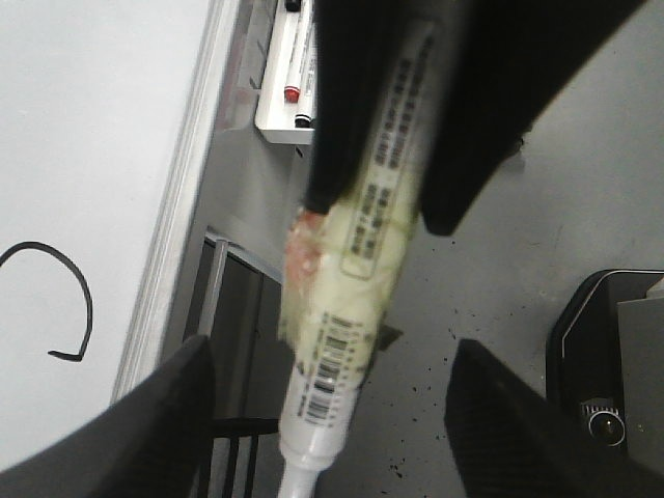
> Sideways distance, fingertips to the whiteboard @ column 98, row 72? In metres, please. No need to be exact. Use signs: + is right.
-0.12
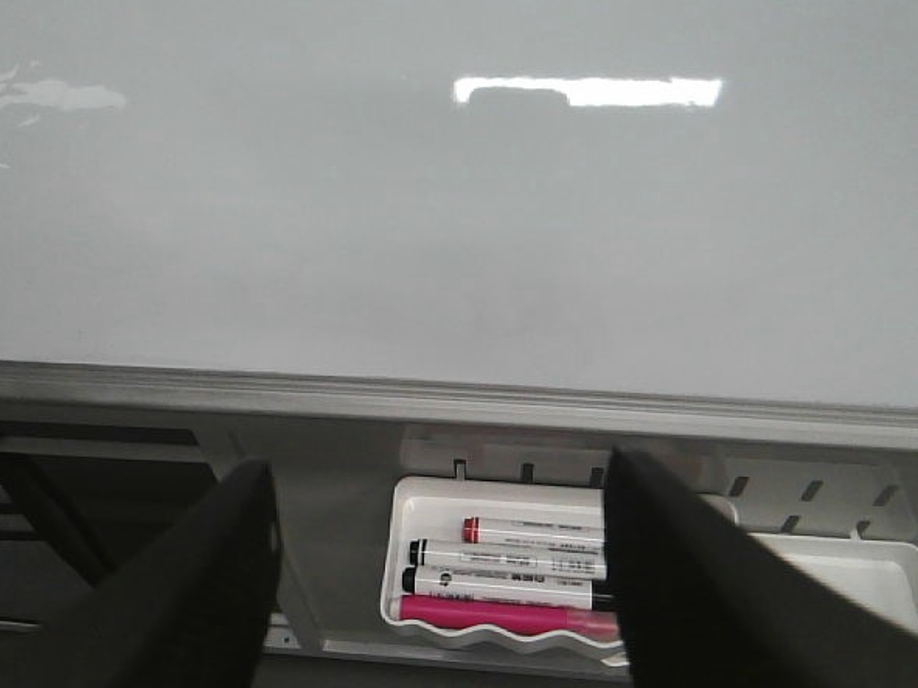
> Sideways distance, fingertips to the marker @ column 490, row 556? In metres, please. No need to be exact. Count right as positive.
+0.03
